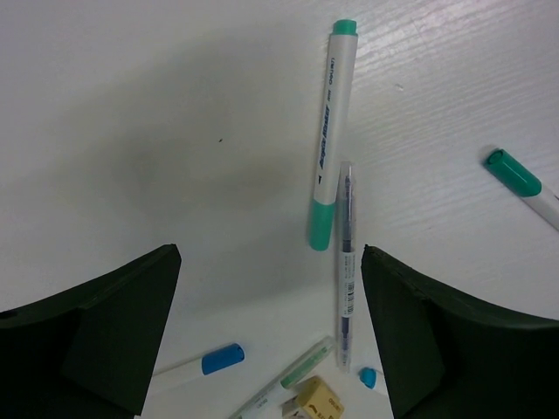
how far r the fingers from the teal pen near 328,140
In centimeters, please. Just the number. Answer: 7.3
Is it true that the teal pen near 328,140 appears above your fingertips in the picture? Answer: yes
